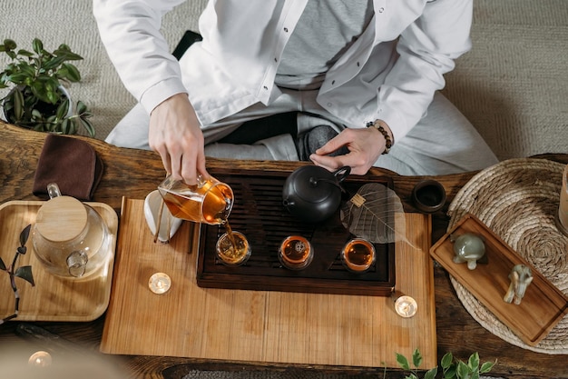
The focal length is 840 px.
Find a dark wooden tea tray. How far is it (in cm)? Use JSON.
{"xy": [277, 227], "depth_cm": 135.2}
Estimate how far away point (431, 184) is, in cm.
140.3
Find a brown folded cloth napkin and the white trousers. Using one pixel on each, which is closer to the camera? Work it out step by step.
Brown folded cloth napkin: at (68, 167), depth ~ 139.6 cm
White trousers: at (405, 157), depth ~ 174.9 cm
Depths: 139.6 < 174.9
Answer: brown folded cloth napkin
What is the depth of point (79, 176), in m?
1.40
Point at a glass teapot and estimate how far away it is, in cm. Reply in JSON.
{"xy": [70, 236], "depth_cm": 123.3}
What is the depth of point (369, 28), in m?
1.50
